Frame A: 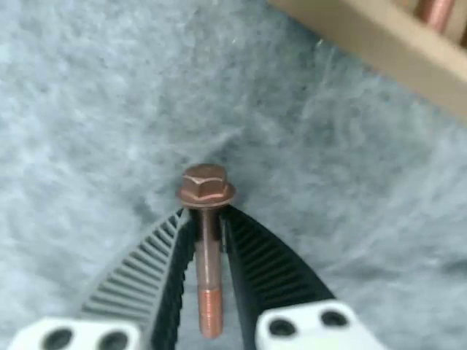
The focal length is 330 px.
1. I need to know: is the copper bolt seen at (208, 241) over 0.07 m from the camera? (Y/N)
Y.
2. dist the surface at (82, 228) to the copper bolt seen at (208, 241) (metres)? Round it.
0.05 m.
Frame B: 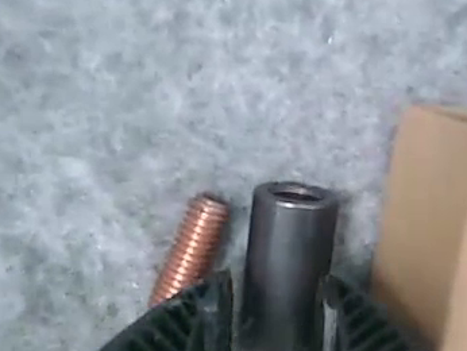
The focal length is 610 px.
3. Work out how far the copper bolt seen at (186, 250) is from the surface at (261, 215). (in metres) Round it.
0.02 m.
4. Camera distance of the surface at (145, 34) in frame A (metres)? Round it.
0.11 m.
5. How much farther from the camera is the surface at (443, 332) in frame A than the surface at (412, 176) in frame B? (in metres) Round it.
0.03 m.
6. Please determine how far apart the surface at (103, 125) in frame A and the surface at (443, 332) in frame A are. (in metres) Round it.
0.17 m.
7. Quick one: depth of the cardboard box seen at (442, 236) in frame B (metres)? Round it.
0.11 m.
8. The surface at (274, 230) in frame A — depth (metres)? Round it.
0.13 m.
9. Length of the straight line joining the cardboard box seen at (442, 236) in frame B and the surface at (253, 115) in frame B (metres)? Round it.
0.05 m.
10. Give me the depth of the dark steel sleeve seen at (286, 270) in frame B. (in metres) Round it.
0.12 m.
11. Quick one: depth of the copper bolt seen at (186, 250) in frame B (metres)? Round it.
0.13 m.
